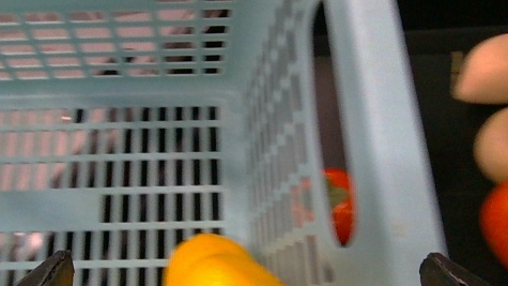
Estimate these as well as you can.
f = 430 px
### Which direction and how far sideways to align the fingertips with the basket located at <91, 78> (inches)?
left 4.0

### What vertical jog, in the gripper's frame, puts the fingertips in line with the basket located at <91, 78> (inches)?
down 1.4

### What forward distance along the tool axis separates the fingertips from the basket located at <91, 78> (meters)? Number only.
0.253

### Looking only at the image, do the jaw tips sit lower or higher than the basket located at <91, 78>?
lower

